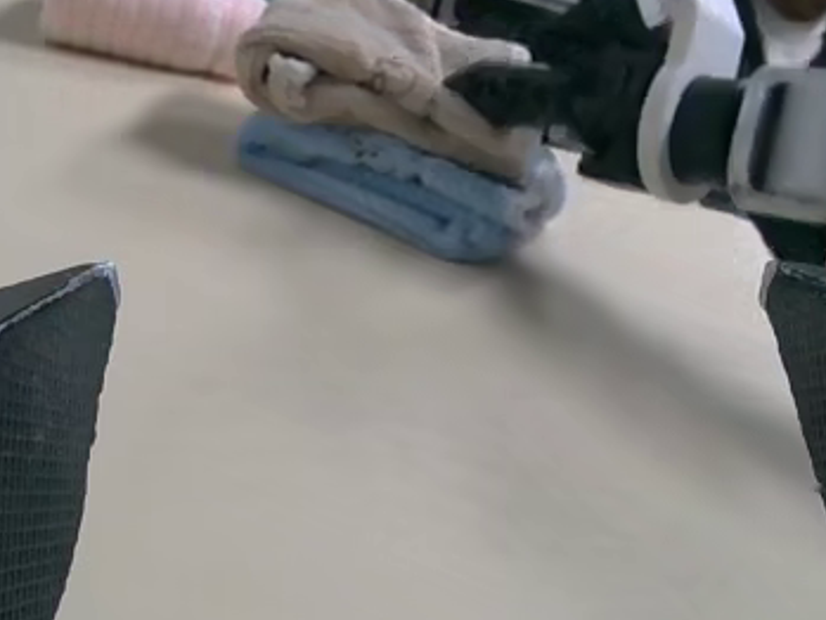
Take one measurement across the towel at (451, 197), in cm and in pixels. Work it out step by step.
Actual span: about 14.7 cm
Edges: (259, 176), (560, 210)
Span in the image = sqrt((560 - 259)^2 + (210 - 176)^2) = 303 px
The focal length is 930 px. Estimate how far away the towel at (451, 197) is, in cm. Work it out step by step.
Depth = focal length * actual span / span in the image = 930 * 14.7 / 303 = 45.1 cm
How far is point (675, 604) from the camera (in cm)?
22.9
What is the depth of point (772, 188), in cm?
33.0
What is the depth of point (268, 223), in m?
0.404
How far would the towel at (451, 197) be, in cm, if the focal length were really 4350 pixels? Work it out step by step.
Depth = focal length * actual span / span in the image = 4350 * 14.7 / 303 = 211.0 cm
